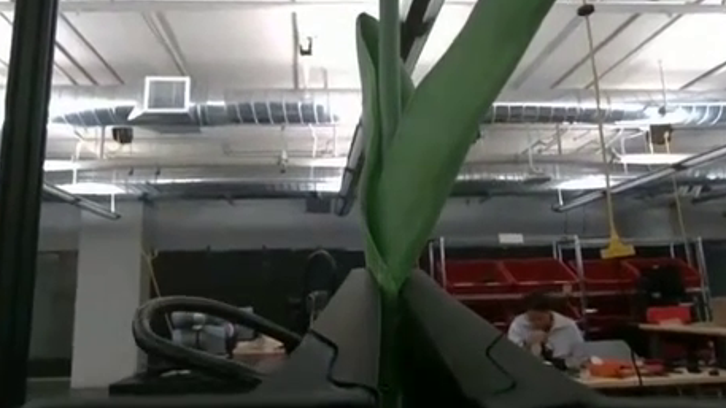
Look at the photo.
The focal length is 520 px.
Depth to pixel (88, 142), please.
[A] 2.64 metres [B] 4.70 metres
Answer: B
Checking: how far is pixel (35, 83) from my camera right now?
[A] 1.84 metres [B] 0.57 metres [C] 3.31 metres [D] 1.02 metres
Answer: B
Could you check which is nearer to the camera, pixel (650, 142) or pixel (585, 80)?
[A] pixel (650, 142) [B] pixel (585, 80)
Answer: B
distance from camera to pixel (668, 70)?
[A] 2.41 metres [B] 1.36 metres [C] 4.26 metres [D] 7.53 metres
Answer: C
